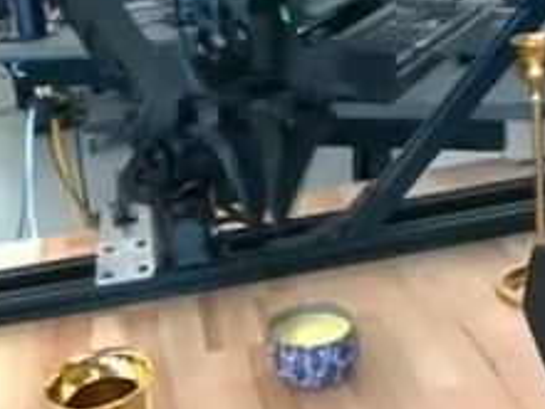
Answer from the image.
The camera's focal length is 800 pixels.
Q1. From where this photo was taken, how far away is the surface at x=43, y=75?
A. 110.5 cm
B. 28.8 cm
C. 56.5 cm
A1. A

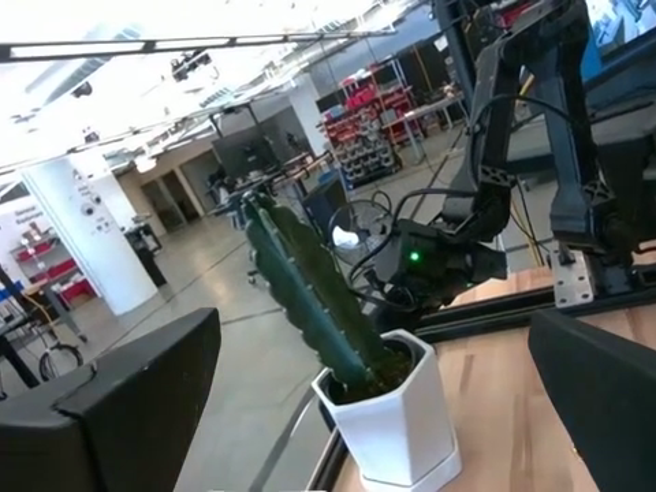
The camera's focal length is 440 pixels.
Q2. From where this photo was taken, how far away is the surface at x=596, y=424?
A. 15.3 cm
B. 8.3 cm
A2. B

